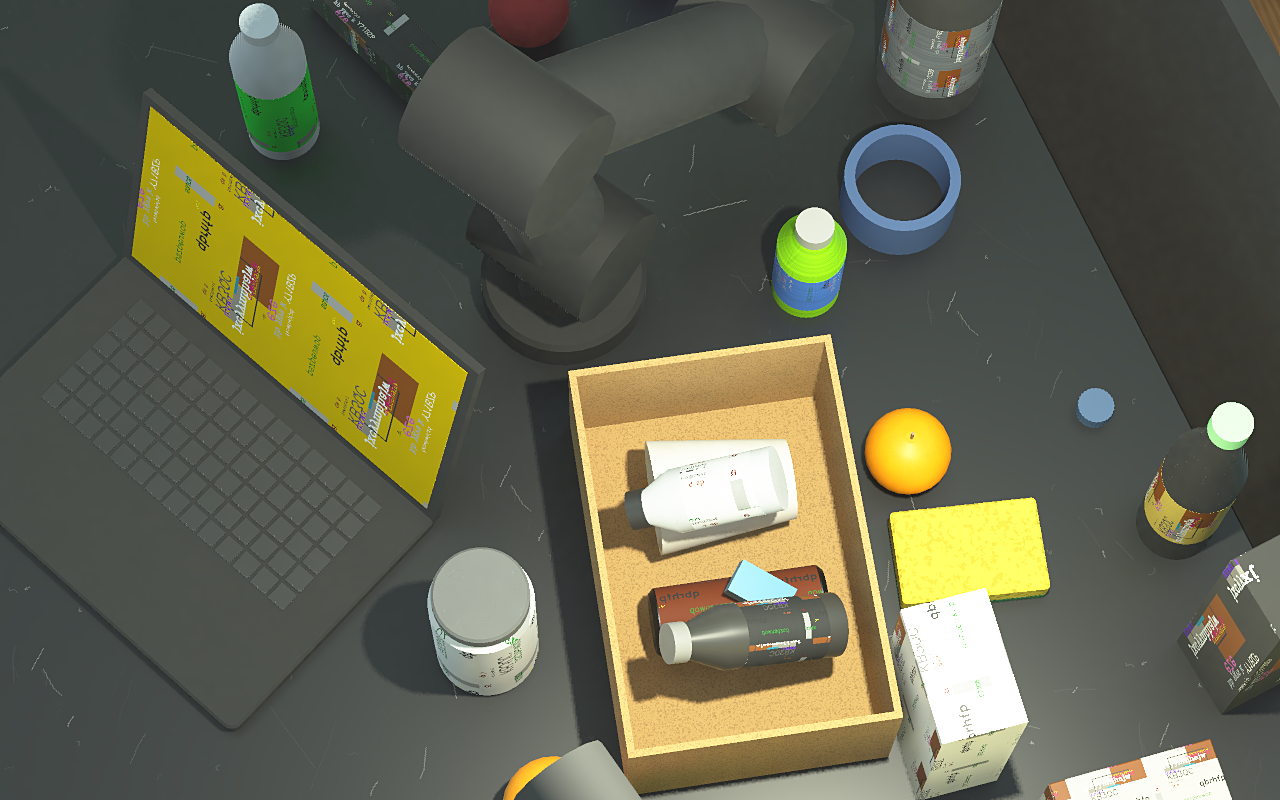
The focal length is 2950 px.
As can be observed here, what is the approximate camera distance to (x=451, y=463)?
7.260 feet

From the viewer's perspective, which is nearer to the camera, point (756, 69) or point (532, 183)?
point (532, 183)

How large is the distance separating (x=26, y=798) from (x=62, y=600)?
0.156 meters

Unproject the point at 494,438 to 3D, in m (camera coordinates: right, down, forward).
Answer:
(-0.114, 0.030, 2.319)

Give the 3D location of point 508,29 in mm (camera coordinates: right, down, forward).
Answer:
(-107, -301, 2394)

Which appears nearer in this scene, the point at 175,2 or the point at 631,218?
the point at 631,218

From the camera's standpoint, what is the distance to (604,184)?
222.9cm

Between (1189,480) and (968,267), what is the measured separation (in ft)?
1.016

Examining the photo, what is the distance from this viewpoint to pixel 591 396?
2254 millimetres

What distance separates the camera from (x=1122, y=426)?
2.328 meters

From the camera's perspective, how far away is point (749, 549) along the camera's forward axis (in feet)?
7.500

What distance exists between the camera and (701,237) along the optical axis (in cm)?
238.1

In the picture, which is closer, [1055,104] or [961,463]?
[961,463]

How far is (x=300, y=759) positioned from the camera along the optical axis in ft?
7.308

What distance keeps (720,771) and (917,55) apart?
585 millimetres

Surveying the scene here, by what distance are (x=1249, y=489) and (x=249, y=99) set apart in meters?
0.966

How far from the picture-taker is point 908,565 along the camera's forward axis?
226.0cm

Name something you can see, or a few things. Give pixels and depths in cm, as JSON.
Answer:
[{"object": "block", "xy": [756, 584], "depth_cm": 219.9}]
